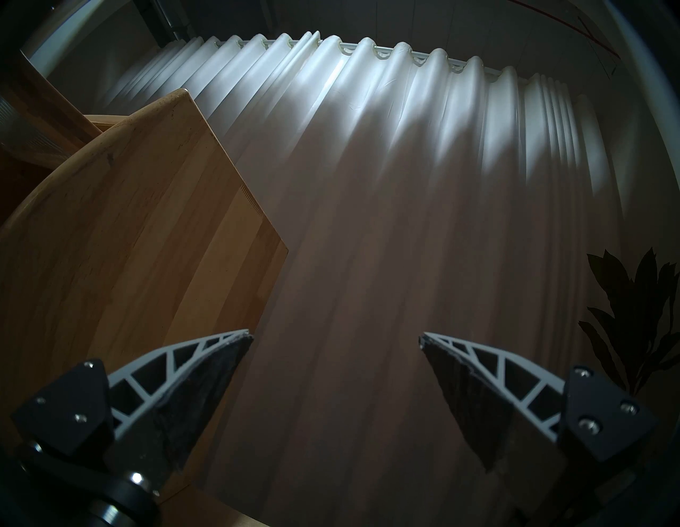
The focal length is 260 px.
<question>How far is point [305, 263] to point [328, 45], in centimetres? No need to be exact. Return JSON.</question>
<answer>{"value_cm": 153}</answer>
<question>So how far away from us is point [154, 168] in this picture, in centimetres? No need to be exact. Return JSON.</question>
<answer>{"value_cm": 15}</answer>
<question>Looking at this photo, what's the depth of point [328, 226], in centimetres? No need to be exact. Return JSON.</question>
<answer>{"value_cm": 107}</answer>
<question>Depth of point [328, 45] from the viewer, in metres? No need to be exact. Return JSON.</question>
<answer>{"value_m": 1.53}</answer>
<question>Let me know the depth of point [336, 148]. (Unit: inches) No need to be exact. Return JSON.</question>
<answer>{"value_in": 49}</answer>
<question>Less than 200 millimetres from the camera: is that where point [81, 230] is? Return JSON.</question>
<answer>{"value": true}</answer>
